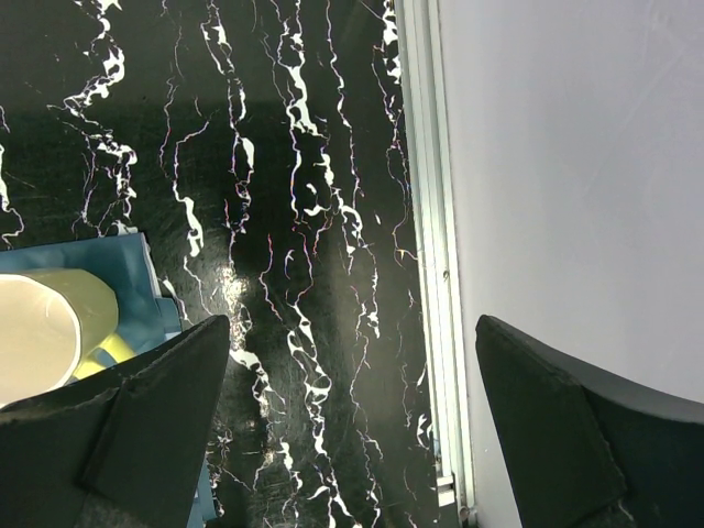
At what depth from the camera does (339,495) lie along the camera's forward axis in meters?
0.440

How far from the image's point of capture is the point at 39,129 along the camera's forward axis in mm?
348

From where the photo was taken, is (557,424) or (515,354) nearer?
(557,424)

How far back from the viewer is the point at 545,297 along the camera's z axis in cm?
33.8

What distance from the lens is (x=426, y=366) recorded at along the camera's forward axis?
0.445 m

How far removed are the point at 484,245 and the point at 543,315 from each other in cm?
9.7

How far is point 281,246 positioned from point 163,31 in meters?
0.207

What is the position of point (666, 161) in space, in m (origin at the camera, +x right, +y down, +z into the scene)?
(0.163, -0.057, 0.224)

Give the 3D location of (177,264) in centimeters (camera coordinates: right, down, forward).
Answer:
(-15.9, -0.4, 38.3)

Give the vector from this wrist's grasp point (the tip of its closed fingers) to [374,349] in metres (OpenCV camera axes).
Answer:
(0.020, 0.061, 0.282)

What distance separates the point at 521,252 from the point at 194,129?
300mm

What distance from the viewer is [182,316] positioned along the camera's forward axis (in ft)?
1.273

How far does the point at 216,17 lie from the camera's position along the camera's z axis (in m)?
0.368

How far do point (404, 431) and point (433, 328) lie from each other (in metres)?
0.113

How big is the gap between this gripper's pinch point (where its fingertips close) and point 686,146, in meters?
0.195

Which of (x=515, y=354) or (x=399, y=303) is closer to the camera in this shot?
(x=515, y=354)

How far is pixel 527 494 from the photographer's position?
0.350 ft

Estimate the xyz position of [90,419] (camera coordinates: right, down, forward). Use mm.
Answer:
(-45, 26, 72)

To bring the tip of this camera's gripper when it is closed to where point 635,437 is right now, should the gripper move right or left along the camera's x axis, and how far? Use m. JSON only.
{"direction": "right", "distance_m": 0.044}

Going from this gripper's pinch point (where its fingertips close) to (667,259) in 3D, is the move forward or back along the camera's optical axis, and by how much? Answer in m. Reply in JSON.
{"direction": "forward", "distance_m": 0.082}

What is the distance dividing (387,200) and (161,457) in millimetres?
347

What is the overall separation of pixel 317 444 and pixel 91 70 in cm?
39.2

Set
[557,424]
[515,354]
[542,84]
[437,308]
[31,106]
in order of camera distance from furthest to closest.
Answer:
[437,308] → [31,106] → [542,84] → [515,354] → [557,424]

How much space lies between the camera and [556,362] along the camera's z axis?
99 millimetres

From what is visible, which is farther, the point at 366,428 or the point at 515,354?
the point at 366,428

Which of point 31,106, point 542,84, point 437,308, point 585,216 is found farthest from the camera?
point 437,308

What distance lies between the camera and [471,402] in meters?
0.470
